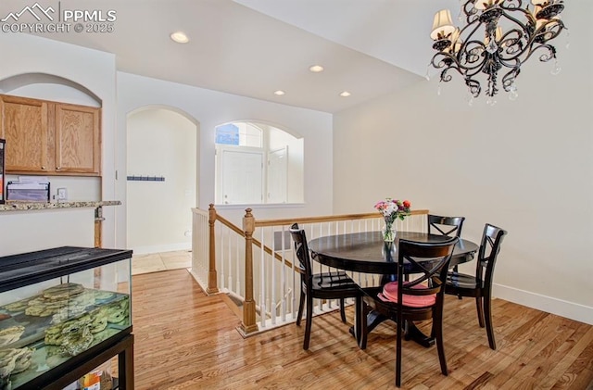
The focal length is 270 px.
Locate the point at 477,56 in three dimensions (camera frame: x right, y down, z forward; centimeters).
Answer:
(154, -118, 229)

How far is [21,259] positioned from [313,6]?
2.98 m

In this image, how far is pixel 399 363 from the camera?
1.80 meters

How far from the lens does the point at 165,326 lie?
102 inches

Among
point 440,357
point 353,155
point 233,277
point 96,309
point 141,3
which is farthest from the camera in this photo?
point 353,155

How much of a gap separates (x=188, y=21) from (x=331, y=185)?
4011mm

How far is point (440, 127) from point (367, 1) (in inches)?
79.0

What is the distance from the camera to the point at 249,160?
21.5 ft

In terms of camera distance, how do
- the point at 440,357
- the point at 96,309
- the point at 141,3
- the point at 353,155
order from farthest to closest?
1. the point at 353,155
2. the point at 141,3
3. the point at 440,357
4. the point at 96,309

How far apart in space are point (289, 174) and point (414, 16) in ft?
12.1

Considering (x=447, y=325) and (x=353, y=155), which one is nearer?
(x=447, y=325)

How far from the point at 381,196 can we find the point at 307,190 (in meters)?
1.56

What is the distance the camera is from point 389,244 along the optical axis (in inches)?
98.7

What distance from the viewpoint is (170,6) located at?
252 cm

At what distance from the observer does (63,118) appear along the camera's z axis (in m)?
3.06

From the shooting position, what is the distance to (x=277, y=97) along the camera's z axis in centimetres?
487

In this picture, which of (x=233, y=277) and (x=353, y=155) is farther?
(x=353, y=155)

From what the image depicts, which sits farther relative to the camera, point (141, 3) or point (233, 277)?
point (233, 277)

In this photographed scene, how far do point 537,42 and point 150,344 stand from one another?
3.93 metres

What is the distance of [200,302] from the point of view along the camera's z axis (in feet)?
10.3

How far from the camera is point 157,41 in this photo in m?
3.03

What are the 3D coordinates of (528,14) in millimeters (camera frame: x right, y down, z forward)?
(1614, -1256, 1877)

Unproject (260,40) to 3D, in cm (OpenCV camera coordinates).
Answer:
(-40, -173, 302)
